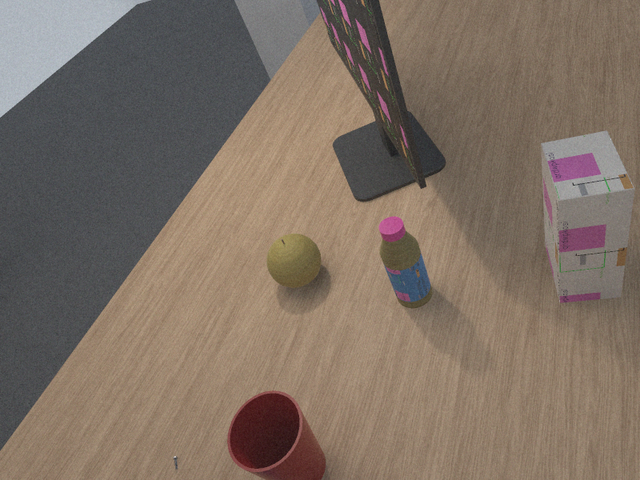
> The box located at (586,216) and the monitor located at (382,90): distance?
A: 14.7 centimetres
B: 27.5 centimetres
B: 27.5 centimetres
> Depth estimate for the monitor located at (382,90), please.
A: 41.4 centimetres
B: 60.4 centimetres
B: 60.4 centimetres
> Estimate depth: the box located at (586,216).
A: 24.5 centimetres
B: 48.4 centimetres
B: 48.4 centimetres
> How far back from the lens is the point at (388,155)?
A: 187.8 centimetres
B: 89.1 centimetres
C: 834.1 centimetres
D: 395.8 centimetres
B: 89.1 centimetres
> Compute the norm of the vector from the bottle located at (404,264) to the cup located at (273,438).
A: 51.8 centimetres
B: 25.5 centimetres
B: 25.5 centimetres
